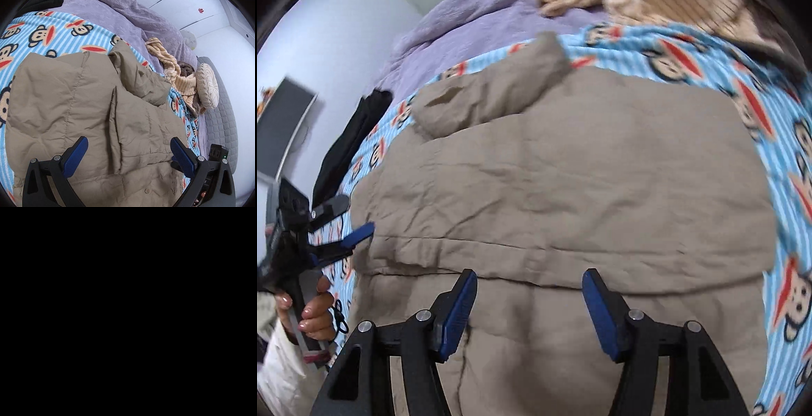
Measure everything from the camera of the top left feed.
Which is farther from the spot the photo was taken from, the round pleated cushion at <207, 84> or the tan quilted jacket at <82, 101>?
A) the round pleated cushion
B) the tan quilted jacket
A)

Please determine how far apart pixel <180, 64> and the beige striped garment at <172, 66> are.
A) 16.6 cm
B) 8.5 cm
A)

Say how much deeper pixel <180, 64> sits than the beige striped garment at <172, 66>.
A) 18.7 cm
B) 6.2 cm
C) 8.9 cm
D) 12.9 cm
C)

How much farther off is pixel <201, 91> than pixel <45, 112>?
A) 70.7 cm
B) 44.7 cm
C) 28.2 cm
B)

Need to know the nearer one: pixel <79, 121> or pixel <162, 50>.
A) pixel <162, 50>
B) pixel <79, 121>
B)

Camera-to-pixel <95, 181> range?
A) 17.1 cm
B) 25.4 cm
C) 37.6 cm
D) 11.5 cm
D)

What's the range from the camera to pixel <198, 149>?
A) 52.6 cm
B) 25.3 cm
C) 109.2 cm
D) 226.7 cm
A)

